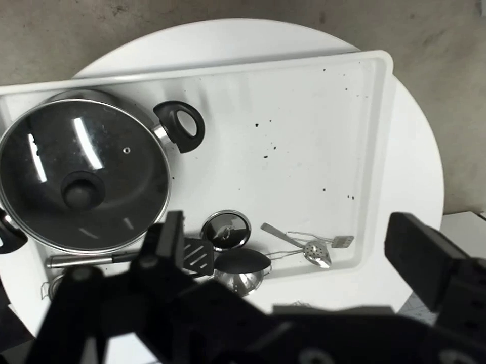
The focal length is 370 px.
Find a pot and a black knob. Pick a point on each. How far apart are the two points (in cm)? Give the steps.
Pot: pixel (81, 173), depth ≈ 54.1 cm
Black knob: pixel (81, 193), depth ≈ 52.8 cm
Gap in the image plane ≈ 2.9 cm
Depth gap = 54.1 - 52.8 = 1.3 cm
Total distance = √(gap in the image plane² + depth gap²) = √(2.9² + 1.3²) = 3.2 cm
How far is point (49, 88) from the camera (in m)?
0.567
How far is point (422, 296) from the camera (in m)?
0.135
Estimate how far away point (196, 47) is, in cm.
58.9
